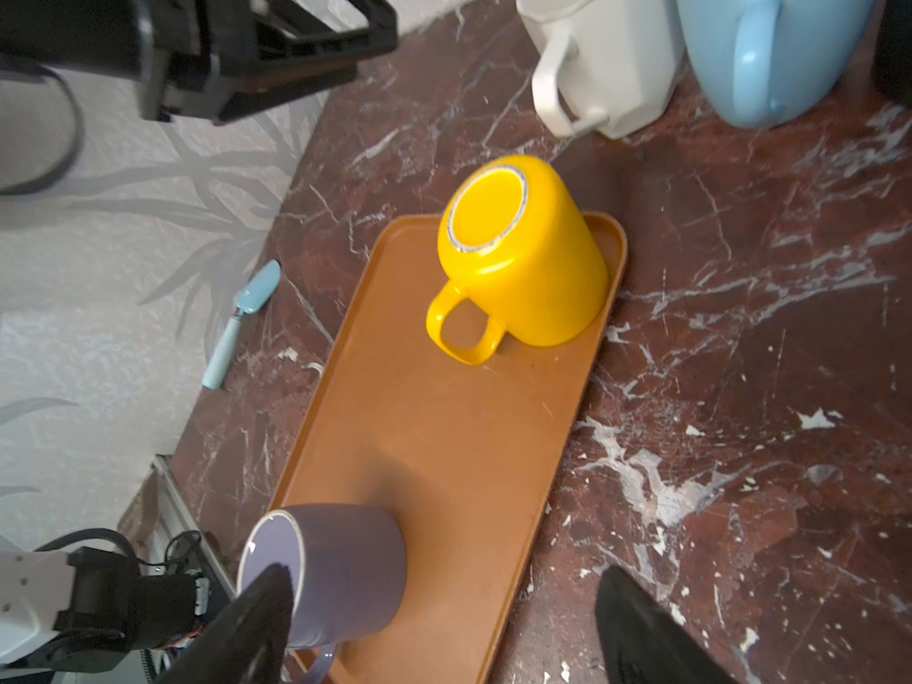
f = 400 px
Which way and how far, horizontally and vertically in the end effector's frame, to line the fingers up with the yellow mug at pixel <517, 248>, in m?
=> Move the gripper 0.044 metres right and 0.042 metres up.
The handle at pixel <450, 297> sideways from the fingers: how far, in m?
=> Looks like 0.011 metres right.
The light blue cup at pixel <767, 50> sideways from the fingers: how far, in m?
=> Looks like 0.141 metres right.
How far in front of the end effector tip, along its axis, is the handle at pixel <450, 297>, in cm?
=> 17.1 centimetres or so.
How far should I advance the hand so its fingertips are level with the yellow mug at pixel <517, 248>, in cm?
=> Still 14.5 centimetres.
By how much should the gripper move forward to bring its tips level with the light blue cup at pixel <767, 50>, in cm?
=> Still 13.9 centimetres.
